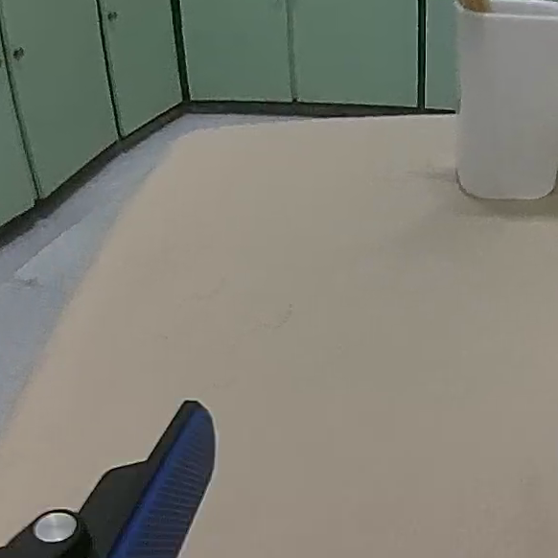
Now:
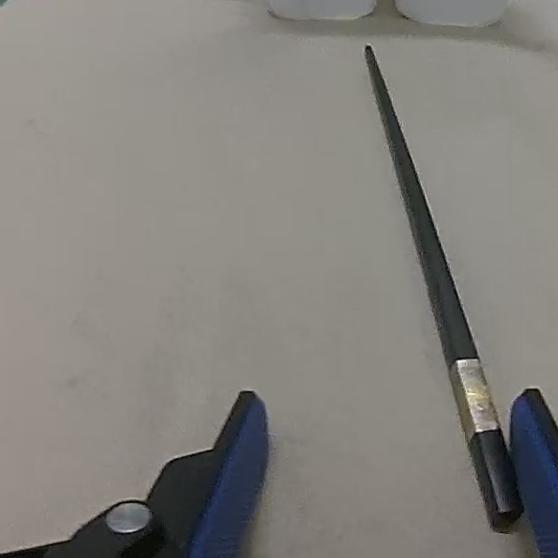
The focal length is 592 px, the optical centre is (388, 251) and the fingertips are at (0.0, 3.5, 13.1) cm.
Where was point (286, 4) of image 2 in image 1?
[481, 185]
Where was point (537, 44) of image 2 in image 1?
out of view
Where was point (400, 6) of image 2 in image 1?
out of view
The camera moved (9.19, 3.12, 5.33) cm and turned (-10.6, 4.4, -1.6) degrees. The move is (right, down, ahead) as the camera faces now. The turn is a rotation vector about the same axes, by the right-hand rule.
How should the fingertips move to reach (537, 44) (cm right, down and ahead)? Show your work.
Match in image 1: out of view, so can't triangulate
Estimated depth ~ 31.5 cm
Right of the camera ~ 8.5 cm
Down from the camera ~ -11.8 cm
From the fingertips = (right, down, depth) - fingertips = (8.5, -11.8, 31.5) - (0.0, 3.5, 13.1) = (8.5, -15.3, 18.4) cm
If I closed now, would that point be between the fingertips? no
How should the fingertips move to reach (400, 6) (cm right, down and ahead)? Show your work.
Match in image 1: out of view, so can't triangulate
Estimated depth ~ 33.0 cm
Right of the camera ~ 0.7 cm
Down from the camera ~ -14.6 cm
From the fingertips = (right, down, depth) - fingertips = (0.7, -14.6, 33.0) - (0.0, 3.5, 13.1) = (0.7, -18.1, 19.9) cm
If I closed now, would that point be between the fingertips? no
